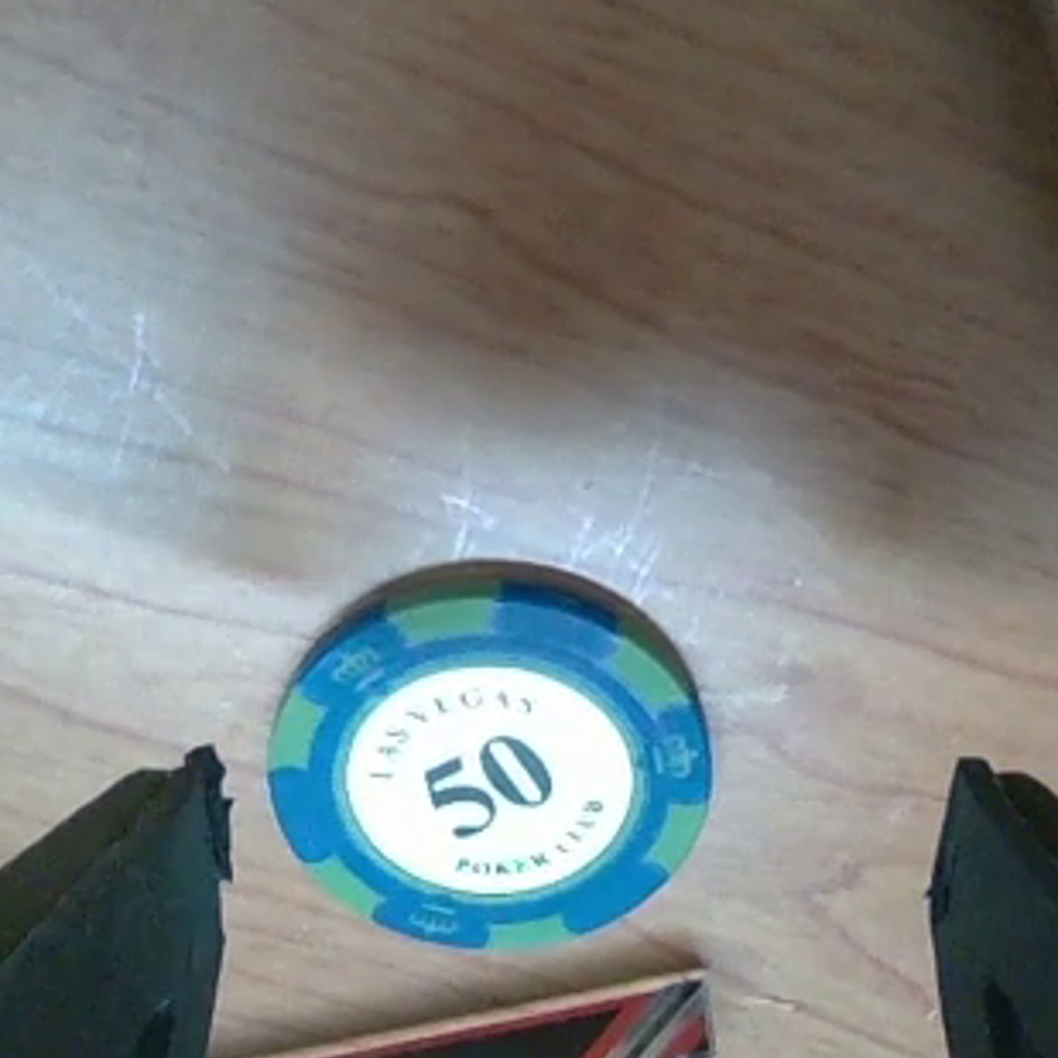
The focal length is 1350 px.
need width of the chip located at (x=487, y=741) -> 3.9 centimetres.
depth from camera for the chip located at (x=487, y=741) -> 11.9 centimetres.
